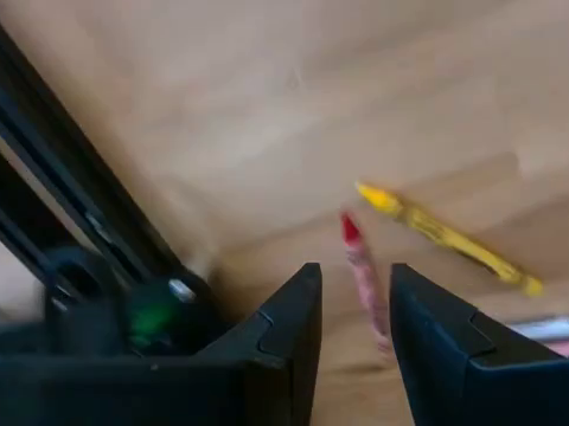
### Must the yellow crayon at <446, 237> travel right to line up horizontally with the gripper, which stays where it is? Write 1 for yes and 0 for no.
0

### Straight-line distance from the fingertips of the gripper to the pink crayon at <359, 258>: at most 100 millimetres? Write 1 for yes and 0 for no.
1

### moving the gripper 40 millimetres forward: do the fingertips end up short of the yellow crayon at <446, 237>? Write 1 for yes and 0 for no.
1

